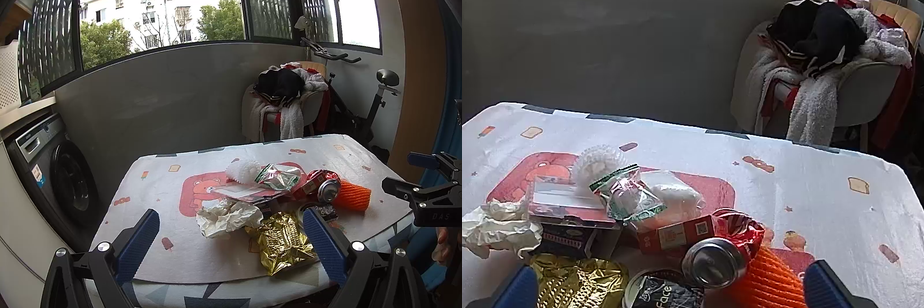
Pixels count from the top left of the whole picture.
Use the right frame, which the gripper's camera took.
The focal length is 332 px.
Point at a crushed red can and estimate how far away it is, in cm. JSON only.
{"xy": [720, 255], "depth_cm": 31.1}
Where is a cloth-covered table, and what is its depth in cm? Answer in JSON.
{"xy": [832, 206], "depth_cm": 47.3}
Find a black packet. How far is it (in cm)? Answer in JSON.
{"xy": [665, 300], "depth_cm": 30.0}
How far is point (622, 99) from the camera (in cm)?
137.9
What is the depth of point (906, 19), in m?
0.897
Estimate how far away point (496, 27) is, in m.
1.060
